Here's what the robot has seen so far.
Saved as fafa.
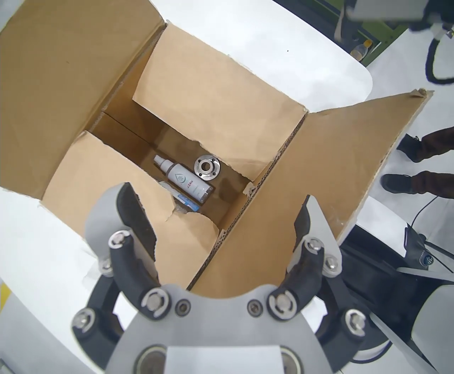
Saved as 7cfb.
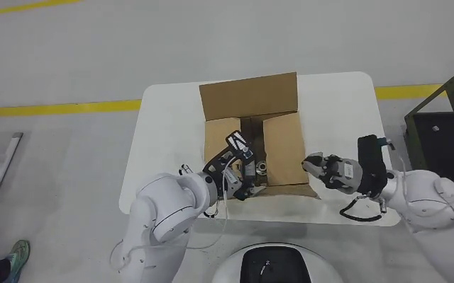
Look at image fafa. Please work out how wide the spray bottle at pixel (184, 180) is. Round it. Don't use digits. Four centimetres.
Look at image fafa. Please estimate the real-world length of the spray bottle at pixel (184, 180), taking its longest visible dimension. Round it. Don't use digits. Thirteen centimetres.
